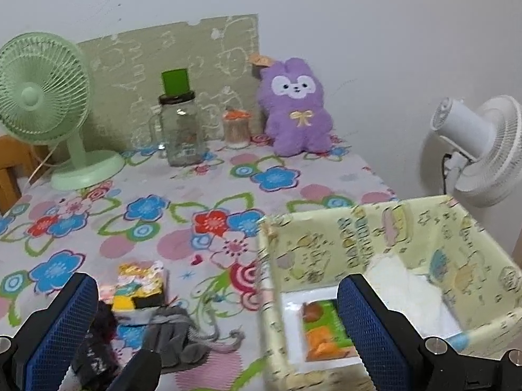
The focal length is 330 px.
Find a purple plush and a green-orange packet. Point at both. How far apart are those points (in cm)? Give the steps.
Purple plush: pixel (297, 109), depth ≈ 60.8 cm
Green-orange packet: pixel (326, 329), depth ≈ 23.2 cm
Difference across the image ≈ 27.4 cm
Depth difference = 60.8 - 23.2 = 37.6 cm
Distance = √(difference across the image² + depth difference²) = √(27.4² + 37.6²) = 46.5 cm
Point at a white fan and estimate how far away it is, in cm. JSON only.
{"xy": [485, 149], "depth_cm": 56.0}
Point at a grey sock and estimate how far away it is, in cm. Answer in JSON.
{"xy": [180, 339], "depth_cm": 24.9}
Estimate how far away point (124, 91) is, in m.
0.716
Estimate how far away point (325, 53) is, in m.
0.673
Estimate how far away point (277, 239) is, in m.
0.274
